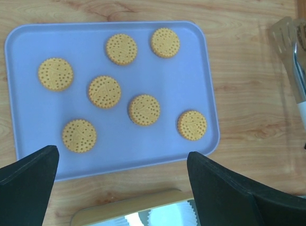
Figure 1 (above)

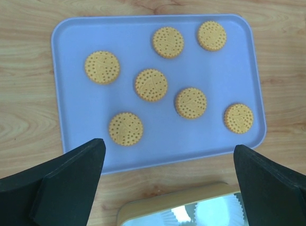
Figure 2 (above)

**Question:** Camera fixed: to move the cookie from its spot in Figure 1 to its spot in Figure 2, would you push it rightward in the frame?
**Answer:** yes

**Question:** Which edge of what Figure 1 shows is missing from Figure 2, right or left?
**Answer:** right

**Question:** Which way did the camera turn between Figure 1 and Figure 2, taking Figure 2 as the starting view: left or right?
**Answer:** right

